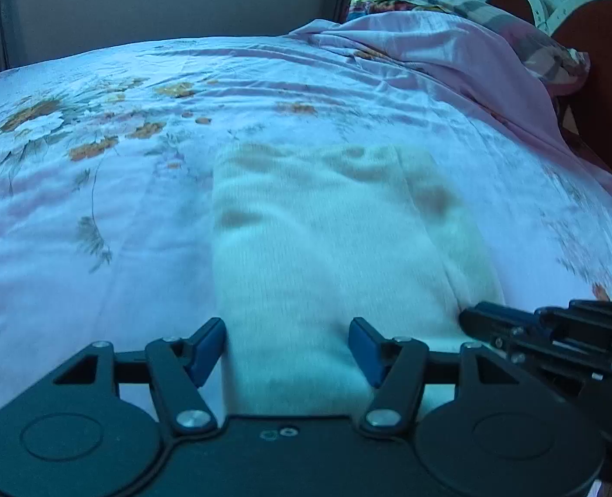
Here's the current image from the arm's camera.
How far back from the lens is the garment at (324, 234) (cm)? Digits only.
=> 21.0
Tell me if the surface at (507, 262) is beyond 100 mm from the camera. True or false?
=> true
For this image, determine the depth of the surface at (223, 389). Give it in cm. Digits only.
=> 13.5
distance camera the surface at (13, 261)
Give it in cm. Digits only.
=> 17.2
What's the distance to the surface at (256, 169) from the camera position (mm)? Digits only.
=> 252
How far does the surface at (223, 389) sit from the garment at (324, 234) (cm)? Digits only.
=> 11.6
